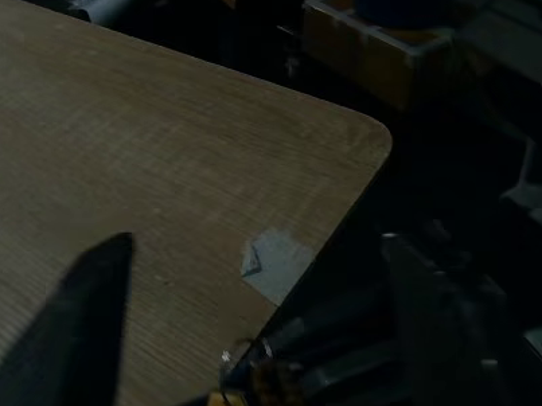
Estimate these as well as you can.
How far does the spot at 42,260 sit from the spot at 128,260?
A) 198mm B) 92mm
A
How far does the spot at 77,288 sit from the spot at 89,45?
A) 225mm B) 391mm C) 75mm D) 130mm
B
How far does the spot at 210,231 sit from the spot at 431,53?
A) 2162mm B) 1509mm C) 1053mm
C
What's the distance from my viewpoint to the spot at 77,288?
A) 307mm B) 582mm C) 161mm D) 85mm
D
